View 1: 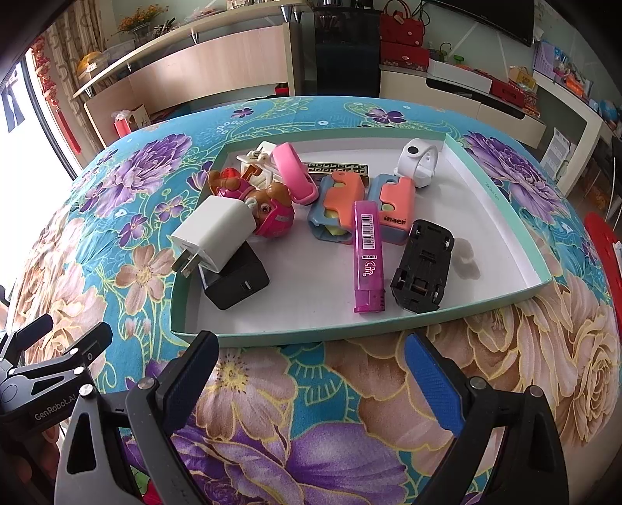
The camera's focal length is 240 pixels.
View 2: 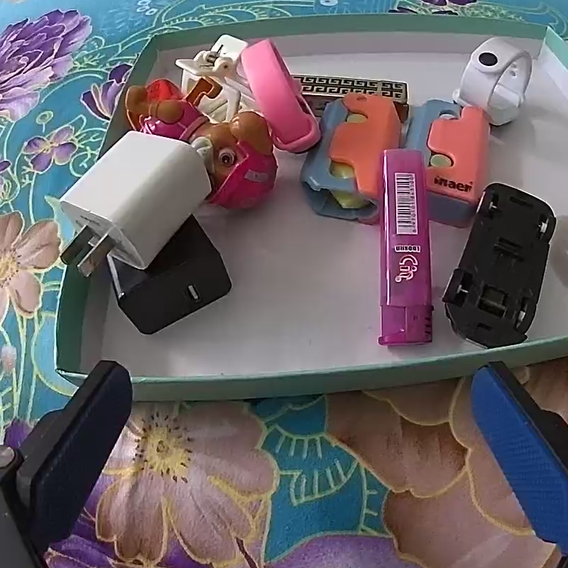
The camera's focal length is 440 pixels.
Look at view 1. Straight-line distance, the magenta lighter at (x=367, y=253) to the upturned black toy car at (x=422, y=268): four centimetres.
